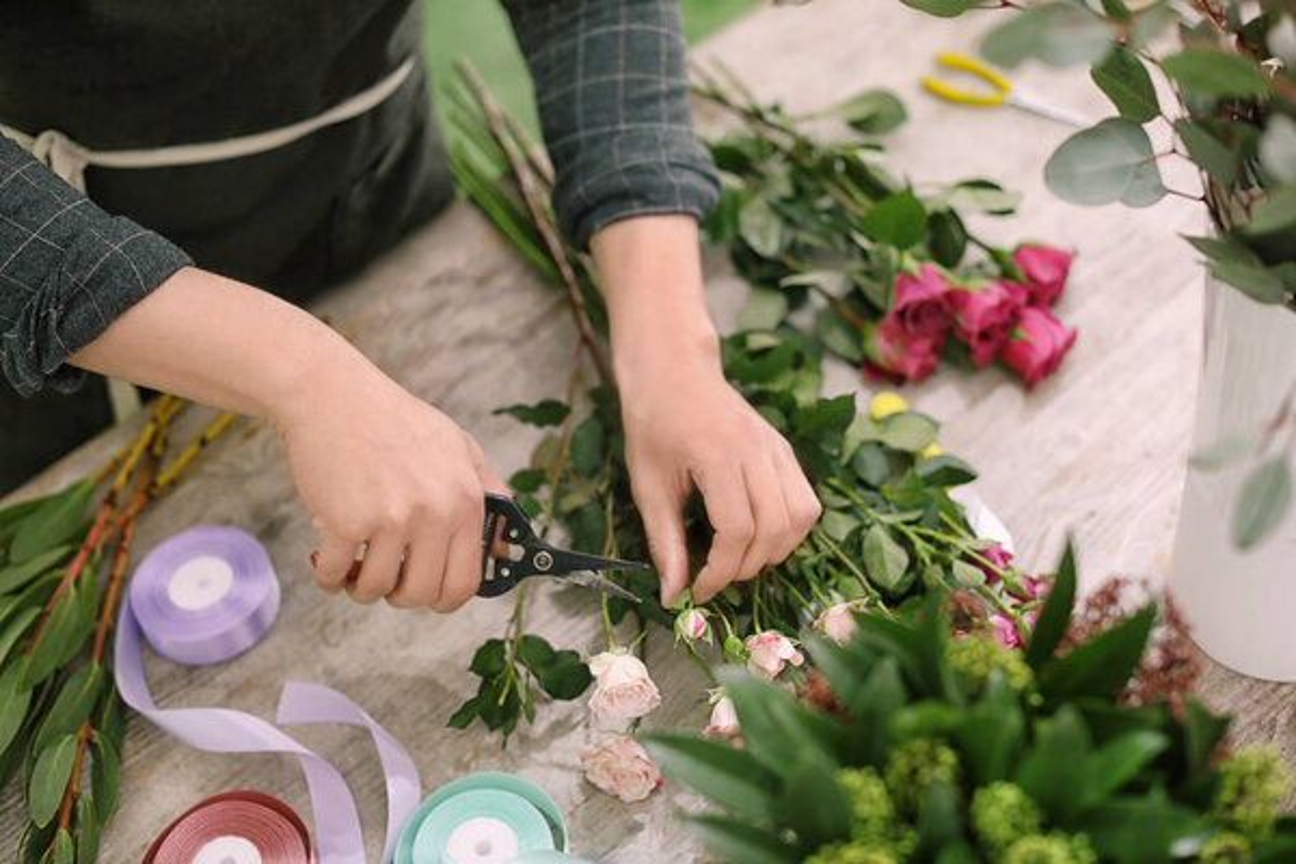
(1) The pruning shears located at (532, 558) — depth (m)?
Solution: 0.944m
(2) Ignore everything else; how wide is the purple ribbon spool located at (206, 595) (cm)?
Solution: 8.0cm
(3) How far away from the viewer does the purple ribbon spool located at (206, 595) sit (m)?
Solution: 1.017m
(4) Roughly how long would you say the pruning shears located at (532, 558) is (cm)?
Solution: 17.5cm
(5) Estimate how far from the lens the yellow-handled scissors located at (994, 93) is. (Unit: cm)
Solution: 126.5cm
